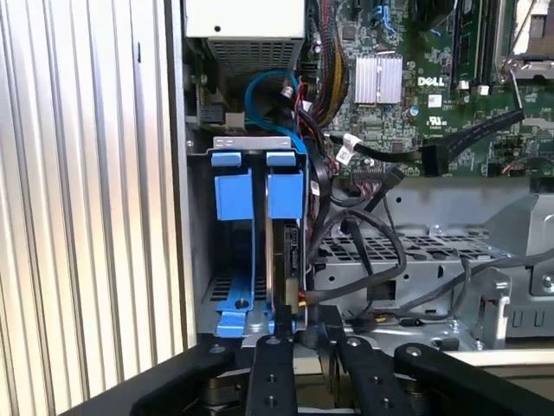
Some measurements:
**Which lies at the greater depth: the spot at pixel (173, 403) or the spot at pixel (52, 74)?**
The spot at pixel (52, 74).

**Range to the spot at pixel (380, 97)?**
31.6 cm or so.

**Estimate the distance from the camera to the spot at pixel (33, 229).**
About 34.8 cm from the camera.

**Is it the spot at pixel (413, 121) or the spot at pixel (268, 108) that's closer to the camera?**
The closer one is the spot at pixel (268, 108).

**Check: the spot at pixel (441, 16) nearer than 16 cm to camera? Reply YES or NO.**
NO

